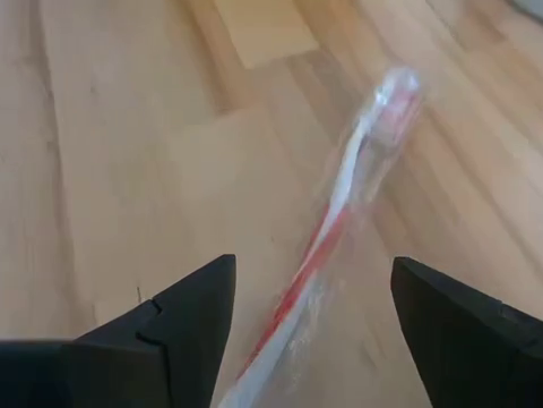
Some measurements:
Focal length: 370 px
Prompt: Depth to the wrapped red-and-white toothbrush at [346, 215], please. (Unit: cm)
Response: The wrapped red-and-white toothbrush at [346, 215] sits about 14.6 centimetres away.

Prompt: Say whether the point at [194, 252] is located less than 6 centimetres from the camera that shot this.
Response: no

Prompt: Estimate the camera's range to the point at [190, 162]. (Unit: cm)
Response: About 16.1 centimetres from the camera.

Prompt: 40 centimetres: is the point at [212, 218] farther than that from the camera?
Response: no

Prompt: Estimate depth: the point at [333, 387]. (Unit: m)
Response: It's about 0.118 metres away.

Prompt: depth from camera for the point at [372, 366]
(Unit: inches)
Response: 4.7 inches, roughly.

